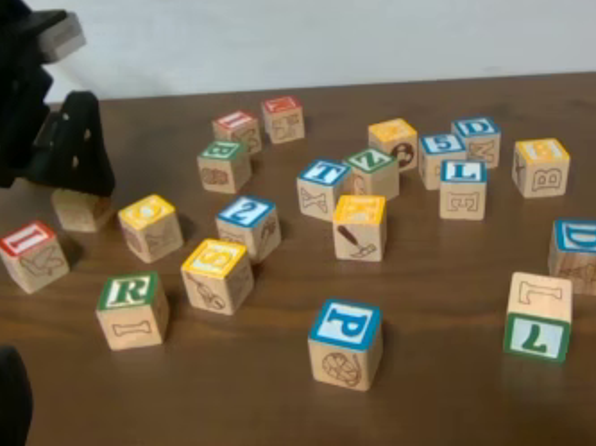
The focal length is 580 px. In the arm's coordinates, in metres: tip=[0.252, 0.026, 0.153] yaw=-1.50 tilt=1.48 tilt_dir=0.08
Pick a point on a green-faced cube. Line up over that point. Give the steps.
Green-faced cube: at (536, 319)
Spot straight below the gripper: below the image
Gap right in the image: about 0.092 m
Gap up in the image: about 0.149 m
Image right, in the arm's axes = (cos(yaw), sin(yaw)) = (cos(-1.50), sin(-1.50)) = (0.071, -0.997)
Image up, in the arm's axes = (-sin(yaw), cos(yaw)) = (0.997, 0.071)
Move = gap right * image right + gap up * image up = 0.092 * (0.071, -0.997) + 0.149 * (0.997, 0.071) = (0.155, -0.081) m
Goal = tip + move = (0.252, 0.026) + (0.155, -0.081) = (0.407, -0.055) m
Distance to move = sqrt(0.155^2 + (-0.081)^2) = 0.175 m
Lined up to begin with (within 0.02 m)? 0.175 >= 0.02, so no
